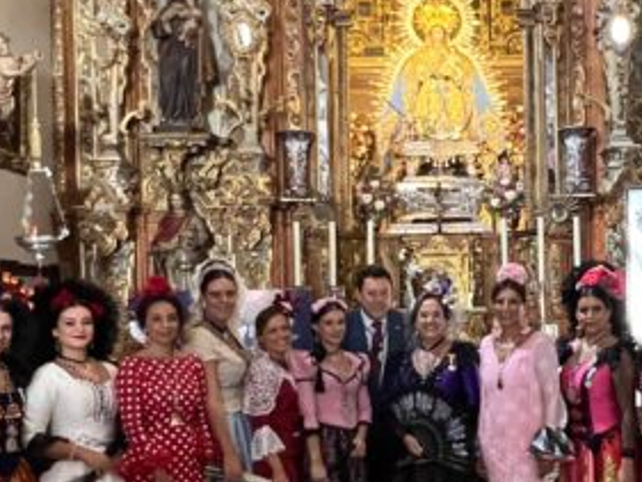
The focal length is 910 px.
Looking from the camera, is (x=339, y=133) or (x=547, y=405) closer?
(x=547, y=405)

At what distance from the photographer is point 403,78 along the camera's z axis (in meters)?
11.3

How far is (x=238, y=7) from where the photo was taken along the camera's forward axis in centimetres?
1043

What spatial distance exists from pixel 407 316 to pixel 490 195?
4.99 m

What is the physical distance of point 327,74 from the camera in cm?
1066

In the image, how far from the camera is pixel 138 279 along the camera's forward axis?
10403 mm

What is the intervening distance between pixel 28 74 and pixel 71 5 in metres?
1.54

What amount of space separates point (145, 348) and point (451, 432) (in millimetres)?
1516

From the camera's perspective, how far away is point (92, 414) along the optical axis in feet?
13.3

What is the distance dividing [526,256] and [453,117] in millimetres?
2035

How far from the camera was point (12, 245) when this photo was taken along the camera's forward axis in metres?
9.26

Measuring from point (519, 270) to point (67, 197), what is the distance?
7.01 m

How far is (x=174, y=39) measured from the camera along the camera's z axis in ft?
34.5

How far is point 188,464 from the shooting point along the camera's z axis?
163 inches

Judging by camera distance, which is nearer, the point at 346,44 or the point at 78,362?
the point at 78,362

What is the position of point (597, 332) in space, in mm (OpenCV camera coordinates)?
(1308, 431, 4131)

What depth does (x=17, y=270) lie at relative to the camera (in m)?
8.85

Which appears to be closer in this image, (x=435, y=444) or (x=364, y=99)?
(x=435, y=444)

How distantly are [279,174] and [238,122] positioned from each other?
2.31 feet

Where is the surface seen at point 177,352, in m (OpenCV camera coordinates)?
(-0.62, 0.51, 4.27)

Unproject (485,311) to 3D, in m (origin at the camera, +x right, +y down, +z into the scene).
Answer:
(1.89, 0.81, 10.20)
